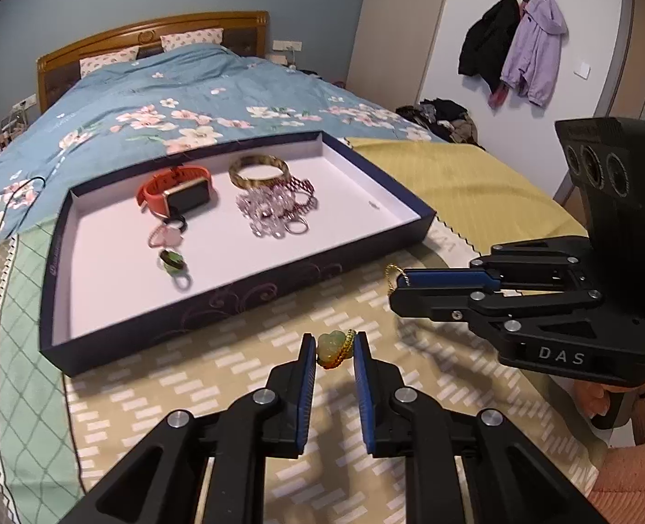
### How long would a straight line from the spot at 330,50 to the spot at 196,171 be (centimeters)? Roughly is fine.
That's roughly 260cm.

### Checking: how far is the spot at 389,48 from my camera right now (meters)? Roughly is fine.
1.79m from the camera.

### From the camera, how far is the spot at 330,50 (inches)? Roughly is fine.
Roughly 81in from the viewpoint.

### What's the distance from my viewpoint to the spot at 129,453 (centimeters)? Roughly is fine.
5cm, roughly.

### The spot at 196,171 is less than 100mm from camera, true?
no

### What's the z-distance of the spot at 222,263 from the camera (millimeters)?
194mm from the camera.

